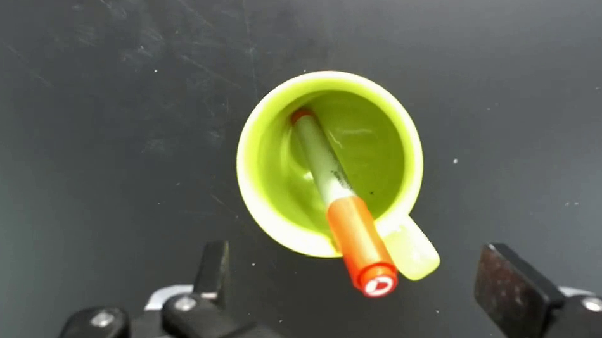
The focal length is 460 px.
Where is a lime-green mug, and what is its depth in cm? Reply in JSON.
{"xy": [366, 123], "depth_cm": 28.4}
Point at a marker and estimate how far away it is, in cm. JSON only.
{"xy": [366, 257], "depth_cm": 18.9}
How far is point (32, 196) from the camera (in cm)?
36.2
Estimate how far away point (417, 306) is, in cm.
31.2
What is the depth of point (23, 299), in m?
0.38
